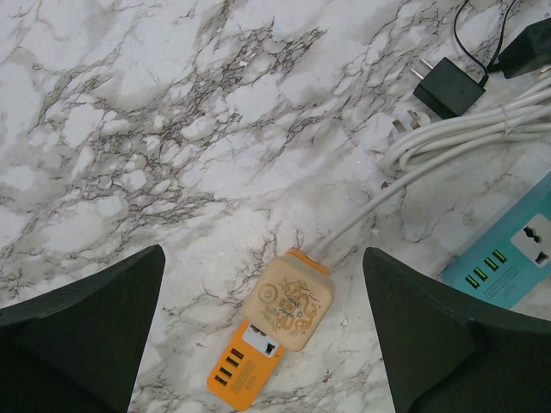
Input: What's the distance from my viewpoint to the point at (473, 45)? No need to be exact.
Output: From where the picture was taken, the point at (473, 45) is about 0.32m away.
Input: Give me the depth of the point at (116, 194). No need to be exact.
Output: The range from the camera to the point at (116, 194) is 0.38m.
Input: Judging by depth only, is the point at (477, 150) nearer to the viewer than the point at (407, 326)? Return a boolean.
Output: False
